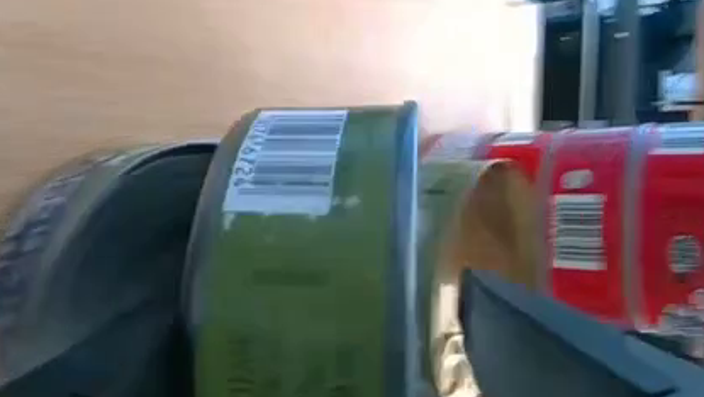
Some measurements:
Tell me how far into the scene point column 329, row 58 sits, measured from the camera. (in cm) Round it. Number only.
22
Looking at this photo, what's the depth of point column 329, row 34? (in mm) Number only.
224
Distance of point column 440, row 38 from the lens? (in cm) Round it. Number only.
29
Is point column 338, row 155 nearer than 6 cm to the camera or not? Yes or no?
No
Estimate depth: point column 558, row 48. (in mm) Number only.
2657
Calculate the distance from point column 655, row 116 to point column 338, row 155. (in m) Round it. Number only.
3.12
